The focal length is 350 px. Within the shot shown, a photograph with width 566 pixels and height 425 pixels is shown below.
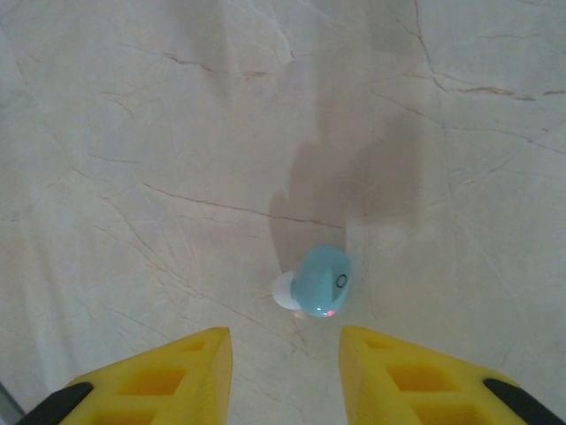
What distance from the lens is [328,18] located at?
0.110 metres

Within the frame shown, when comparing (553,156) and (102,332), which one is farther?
(102,332)

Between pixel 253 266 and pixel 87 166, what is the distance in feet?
0.330

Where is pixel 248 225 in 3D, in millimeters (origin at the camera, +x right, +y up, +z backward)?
(-11, -4, -126)

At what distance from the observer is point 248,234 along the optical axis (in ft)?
0.415

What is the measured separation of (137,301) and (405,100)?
0.134 metres

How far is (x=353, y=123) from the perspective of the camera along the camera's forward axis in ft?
0.354

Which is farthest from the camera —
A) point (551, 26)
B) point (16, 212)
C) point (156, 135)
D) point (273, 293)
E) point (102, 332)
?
point (16, 212)

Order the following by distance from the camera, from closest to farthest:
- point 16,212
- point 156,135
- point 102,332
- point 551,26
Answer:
point 551,26
point 156,135
point 102,332
point 16,212

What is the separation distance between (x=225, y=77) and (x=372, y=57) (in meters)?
0.054

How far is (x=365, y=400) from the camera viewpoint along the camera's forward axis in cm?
6.6

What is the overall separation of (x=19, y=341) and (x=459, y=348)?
228 mm

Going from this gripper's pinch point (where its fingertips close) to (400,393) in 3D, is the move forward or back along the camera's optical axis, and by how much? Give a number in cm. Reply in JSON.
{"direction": "back", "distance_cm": 3.4}

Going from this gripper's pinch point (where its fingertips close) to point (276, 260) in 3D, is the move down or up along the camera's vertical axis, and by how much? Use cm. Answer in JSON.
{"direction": "up", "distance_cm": 1.9}

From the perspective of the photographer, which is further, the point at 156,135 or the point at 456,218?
the point at 156,135

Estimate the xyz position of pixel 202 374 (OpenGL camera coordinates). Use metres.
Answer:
(-0.015, -0.031, -0.066)

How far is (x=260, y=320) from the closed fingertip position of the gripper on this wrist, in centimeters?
3.4

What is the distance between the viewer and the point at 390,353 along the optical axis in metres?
0.073

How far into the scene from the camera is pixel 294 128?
0.117 m

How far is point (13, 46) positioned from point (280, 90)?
17.1cm

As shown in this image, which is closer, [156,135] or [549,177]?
[549,177]

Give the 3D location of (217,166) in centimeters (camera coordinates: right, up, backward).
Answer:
(-2.3, 1.8, -13.2)

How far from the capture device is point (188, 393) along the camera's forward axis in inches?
2.37

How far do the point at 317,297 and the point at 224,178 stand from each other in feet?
0.185

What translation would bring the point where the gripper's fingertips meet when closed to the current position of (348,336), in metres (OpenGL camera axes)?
(0.015, 0.006, 0.010)

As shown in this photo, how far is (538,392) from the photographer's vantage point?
0.089 m

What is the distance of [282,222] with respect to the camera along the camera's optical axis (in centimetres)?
12.0
